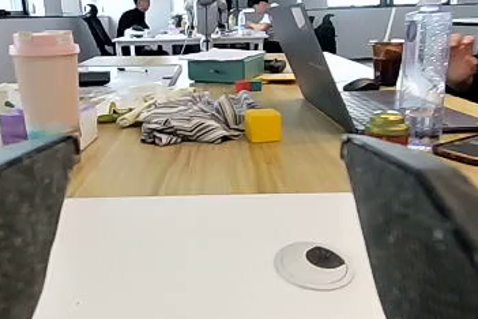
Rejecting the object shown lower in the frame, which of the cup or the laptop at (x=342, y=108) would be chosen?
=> the cup
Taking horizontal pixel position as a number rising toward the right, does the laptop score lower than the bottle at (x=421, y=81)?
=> yes
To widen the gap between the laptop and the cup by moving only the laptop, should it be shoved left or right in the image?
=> right
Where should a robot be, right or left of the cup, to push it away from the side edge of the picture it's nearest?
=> left
